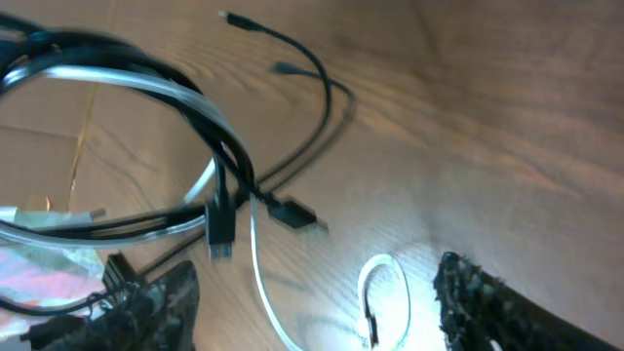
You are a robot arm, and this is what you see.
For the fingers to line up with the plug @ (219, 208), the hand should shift 5 cm left.
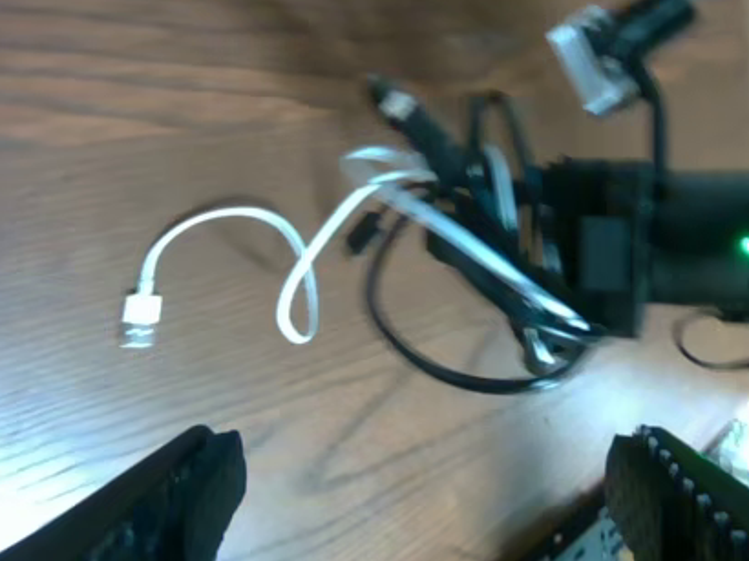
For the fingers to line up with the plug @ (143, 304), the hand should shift 15 cm left.
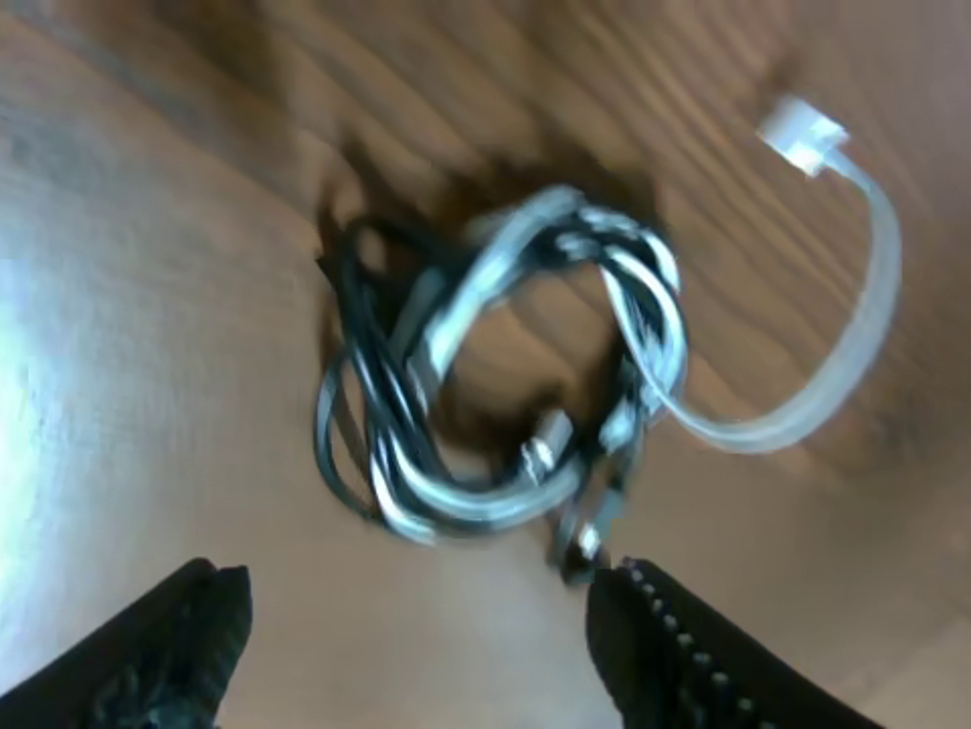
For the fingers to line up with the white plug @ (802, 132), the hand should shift 12 cm right.
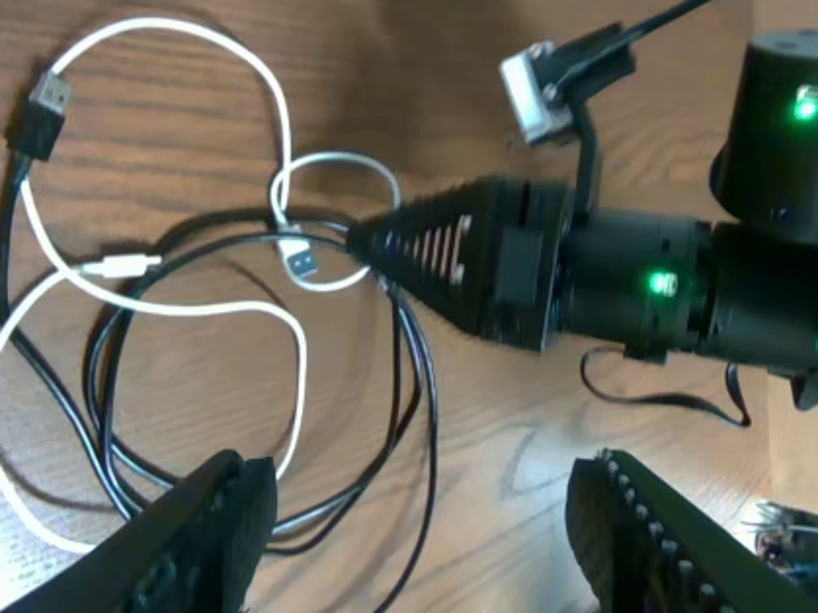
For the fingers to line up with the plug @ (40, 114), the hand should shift 15 cm left.
